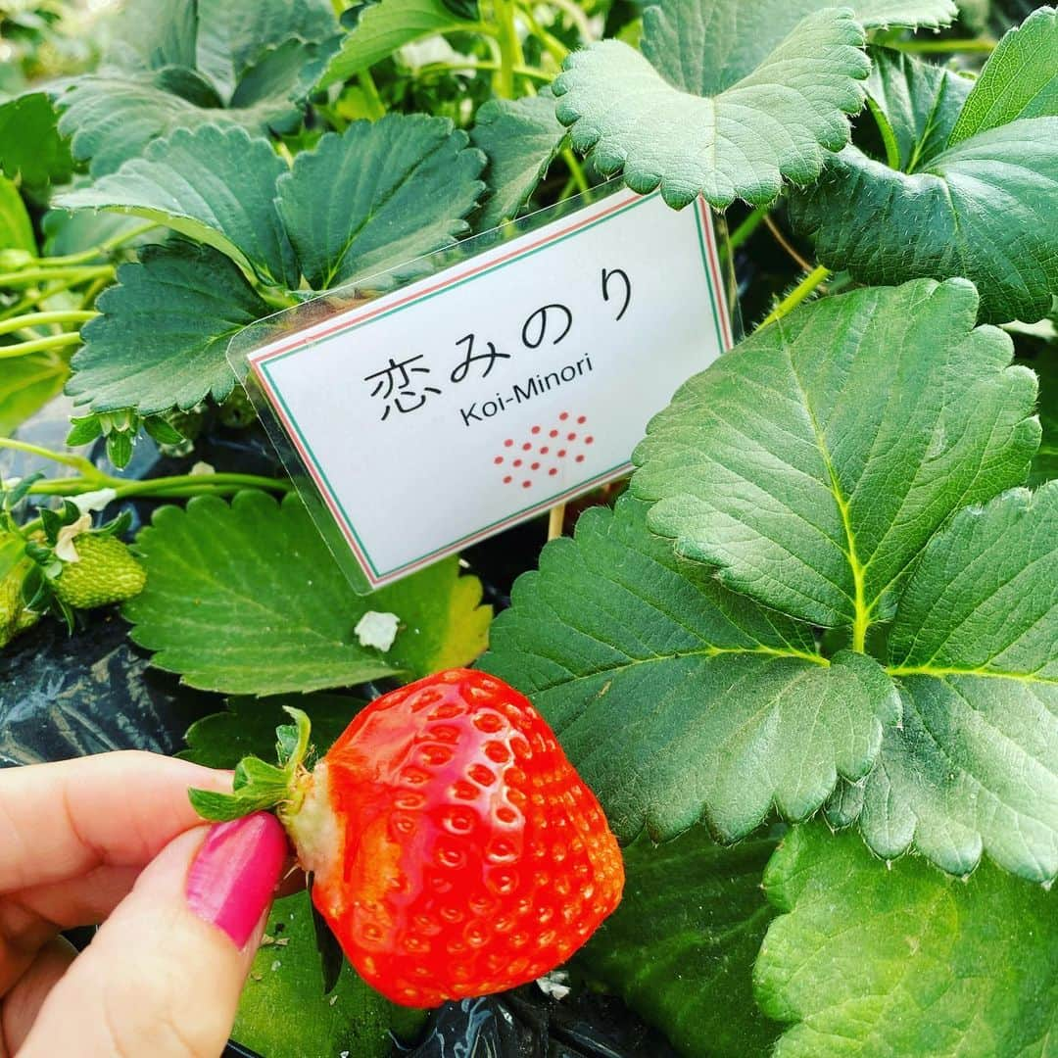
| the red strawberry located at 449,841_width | 5 centimeters |
